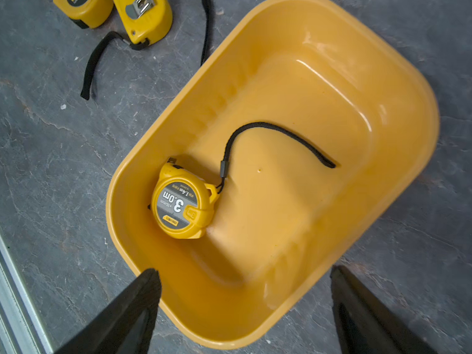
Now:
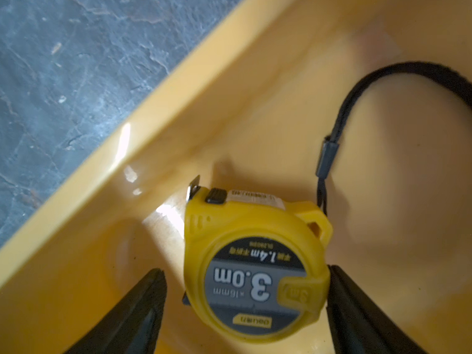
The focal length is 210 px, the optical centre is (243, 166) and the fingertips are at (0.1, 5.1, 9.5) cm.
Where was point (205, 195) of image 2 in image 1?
[173, 165]
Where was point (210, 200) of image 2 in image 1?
[175, 166]
